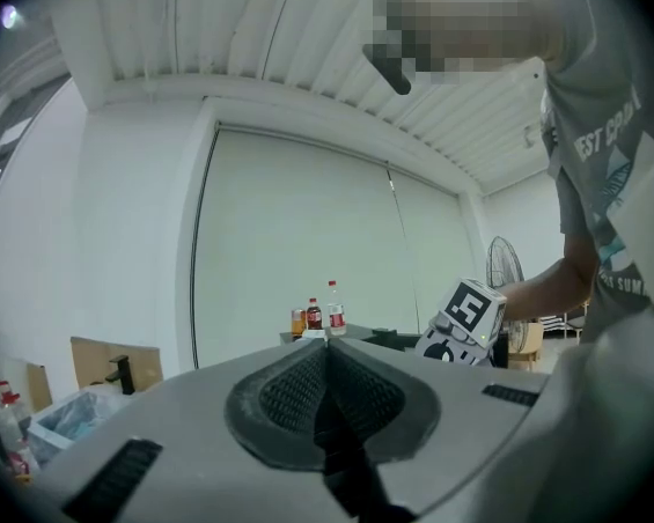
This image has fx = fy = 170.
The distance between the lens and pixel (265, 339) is 96cm.
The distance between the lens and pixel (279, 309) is 103cm.
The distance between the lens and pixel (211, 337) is 85cm.
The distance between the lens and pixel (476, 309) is 19cm.
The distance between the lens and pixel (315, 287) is 113cm.
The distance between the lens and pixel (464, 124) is 138cm.
